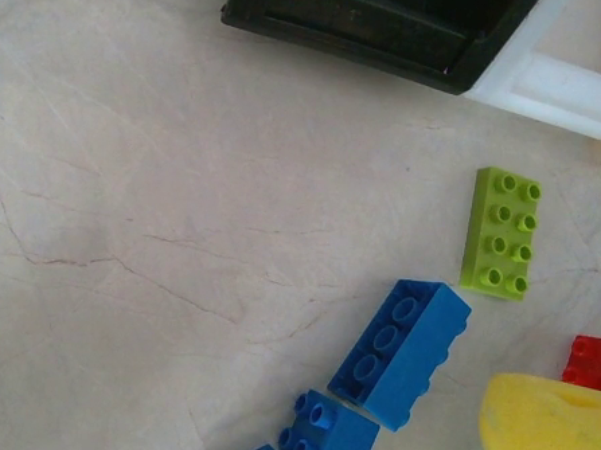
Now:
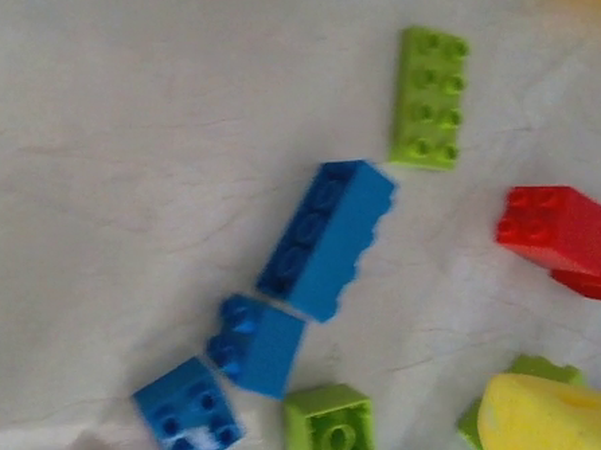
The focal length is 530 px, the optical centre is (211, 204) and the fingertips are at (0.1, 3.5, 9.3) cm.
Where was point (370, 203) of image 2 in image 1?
[447, 323]
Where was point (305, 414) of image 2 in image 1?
out of view
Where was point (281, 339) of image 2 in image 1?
[354, 439]
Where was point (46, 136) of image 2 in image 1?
[166, 227]
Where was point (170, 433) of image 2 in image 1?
out of view
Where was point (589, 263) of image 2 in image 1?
out of view
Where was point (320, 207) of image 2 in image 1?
[398, 321]
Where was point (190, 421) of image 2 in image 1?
out of view
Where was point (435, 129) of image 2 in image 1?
[507, 261]
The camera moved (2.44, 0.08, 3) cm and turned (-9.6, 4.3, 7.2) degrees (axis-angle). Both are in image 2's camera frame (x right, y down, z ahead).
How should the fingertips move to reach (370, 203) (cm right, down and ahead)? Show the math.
Match in image 1: (447, 323)
Lens distortion: small
Corrected for the turn = (447, 323) rotated by (9.6, -4.3, -7.2) degrees = (404, 204)
Shift in x = 404 - 370 = 34 px
Pixels from centre = 404 - 211 = 193 px
Depth = (focal length * move right - pixels from centre * move ahead) / shift = (530 * 2.44 - 193 * 3) / 34 = (1293.2 - 579) / 34 = 714.2 / 34 = 21.0 cm
Right of the camera = (x - centre x) * depth / focal length = (370 - 211) * 21.0 / 530 = 6.3 cm
Down from the camera = (y - centre y) * depth / focal length = (203 - 204) * 21.0 / 530 = 0.0 cm
From the fingertips = (right, down, depth) - fingertips = (6.3, 0.0, 21.0) - (0.1, 3.5, 9.3) = (6.2, -3.5, 11.7) cm
If I closed now, would that point be between the fingertips? no
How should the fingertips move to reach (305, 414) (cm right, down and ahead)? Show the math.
Match in image 1: out of view, so can't triangulate
Estimated depth ≈ 21.1 cm
Right of the camera = (x - centre x) * depth / focal length = (305 - 211) * 21.1 / 530 = 3.7 cm
Down from the camera = (y - centre y) * depth / focal length = (414 - 204) * 21.1 / 530 = 8.4 cm
From the fingertips = (right, down, depth) - fingertips = (3.7, 8.4, 21.1) - (0.1, 3.5, 9.3) = (3.6, 4.9, 11.8) cm
If I closed now, would that point be between the fingertips? no
